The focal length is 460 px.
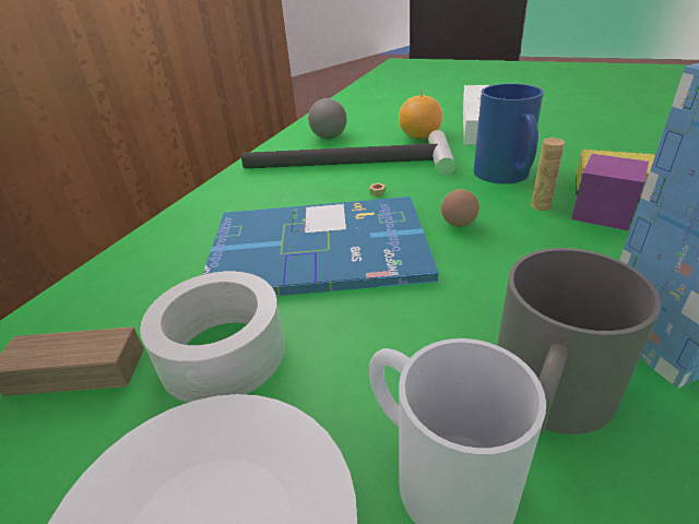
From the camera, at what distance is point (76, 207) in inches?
33.97

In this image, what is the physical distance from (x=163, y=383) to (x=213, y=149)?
36.82 inches

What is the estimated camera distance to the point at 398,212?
1.792 ft

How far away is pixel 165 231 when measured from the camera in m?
0.568

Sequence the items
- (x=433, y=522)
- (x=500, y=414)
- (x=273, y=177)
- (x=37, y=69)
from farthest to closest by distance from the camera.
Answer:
(x=37, y=69) → (x=273, y=177) → (x=500, y=414) → (x=433, y=522)

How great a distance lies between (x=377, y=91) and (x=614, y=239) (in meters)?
0.682

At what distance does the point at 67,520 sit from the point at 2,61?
73.8 centimetres

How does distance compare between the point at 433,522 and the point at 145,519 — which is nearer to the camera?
the point at 433,522

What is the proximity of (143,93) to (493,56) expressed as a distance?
190.3 centimetres

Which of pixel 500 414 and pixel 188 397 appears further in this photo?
pixel 188 397

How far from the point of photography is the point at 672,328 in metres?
0.323

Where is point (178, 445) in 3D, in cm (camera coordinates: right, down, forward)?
(-11.5, 12.4, 30.7)

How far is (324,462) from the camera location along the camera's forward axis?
0.929ft

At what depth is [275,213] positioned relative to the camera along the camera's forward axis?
564mm

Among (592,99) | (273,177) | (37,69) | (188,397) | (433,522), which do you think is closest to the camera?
(433,522)

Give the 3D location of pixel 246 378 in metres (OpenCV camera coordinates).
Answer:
(-0.078, 0.088, 0.346)

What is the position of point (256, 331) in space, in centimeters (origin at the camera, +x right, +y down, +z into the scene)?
(-7.0, 5.2, 34.1)

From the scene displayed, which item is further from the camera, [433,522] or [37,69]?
[37,69]

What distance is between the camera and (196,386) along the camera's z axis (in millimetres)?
337

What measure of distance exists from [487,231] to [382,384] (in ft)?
0.934

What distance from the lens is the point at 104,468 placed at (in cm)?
28.7

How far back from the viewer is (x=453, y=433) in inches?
12.12

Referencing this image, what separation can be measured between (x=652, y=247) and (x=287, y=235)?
1.137 ft
